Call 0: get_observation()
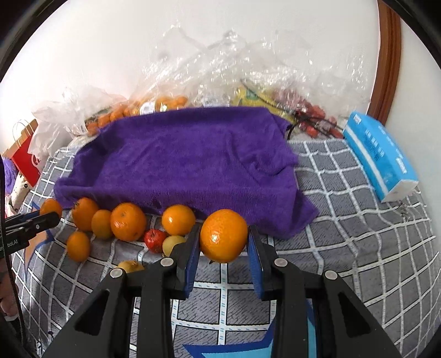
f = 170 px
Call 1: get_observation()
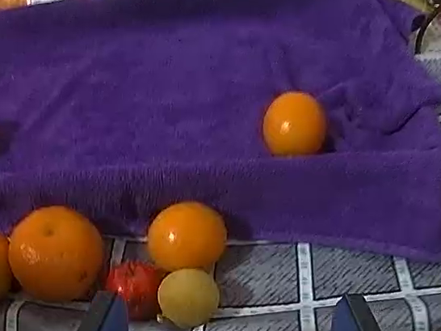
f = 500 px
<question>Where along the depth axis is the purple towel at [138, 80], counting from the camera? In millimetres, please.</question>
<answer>327 mm</answer>
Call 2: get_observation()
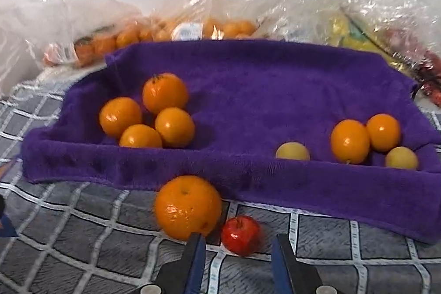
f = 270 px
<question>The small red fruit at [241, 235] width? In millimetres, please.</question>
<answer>26 mm</answer>
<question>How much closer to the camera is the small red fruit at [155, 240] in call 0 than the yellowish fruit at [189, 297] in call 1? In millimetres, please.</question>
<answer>38 mm</answer>
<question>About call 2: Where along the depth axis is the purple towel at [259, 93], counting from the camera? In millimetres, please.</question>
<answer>276 mm</answer>
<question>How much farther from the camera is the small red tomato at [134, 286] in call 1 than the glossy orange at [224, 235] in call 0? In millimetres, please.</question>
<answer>98 mm</answer>
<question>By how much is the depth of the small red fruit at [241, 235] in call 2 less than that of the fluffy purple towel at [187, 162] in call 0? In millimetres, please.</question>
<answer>84 mm</answer>
